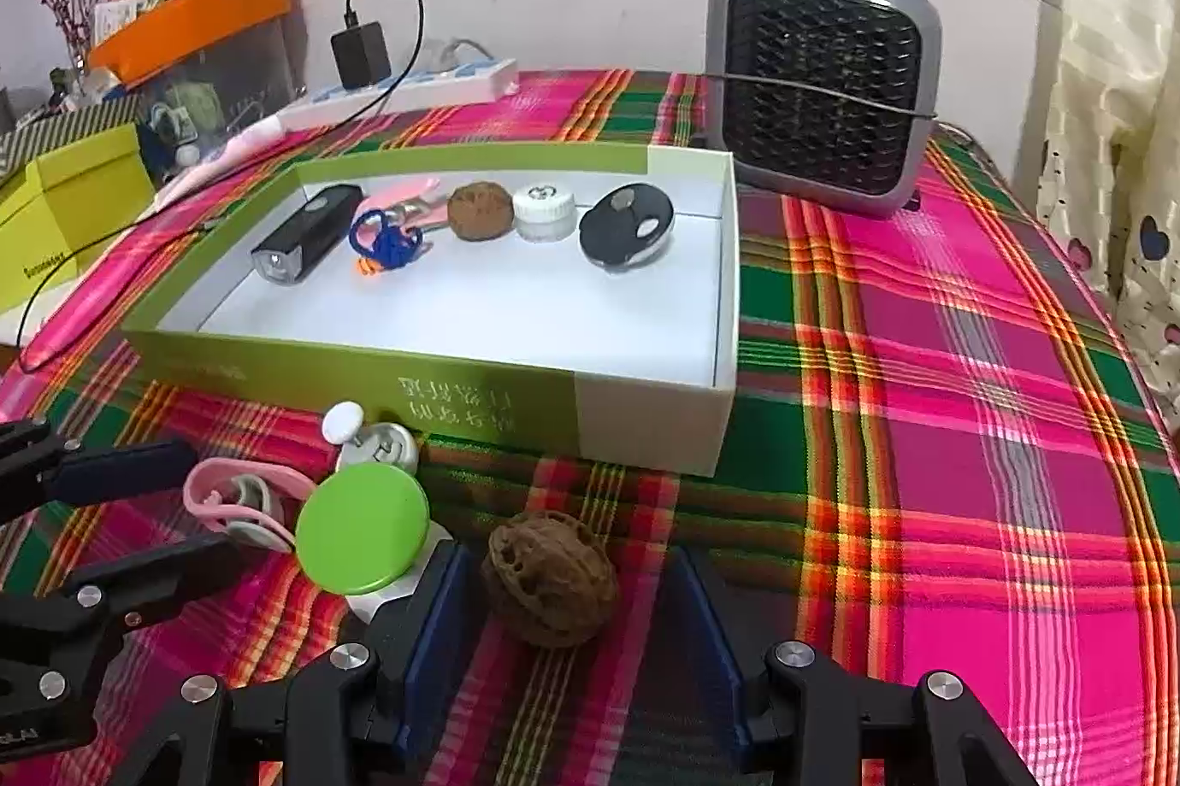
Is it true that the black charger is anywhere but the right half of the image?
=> yes
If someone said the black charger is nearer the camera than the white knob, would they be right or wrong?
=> wrong
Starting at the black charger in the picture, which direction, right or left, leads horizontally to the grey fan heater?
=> right
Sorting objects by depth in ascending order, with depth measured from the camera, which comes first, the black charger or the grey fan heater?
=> the grey fan heater
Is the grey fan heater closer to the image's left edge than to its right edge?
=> no
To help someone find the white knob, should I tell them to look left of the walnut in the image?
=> yes
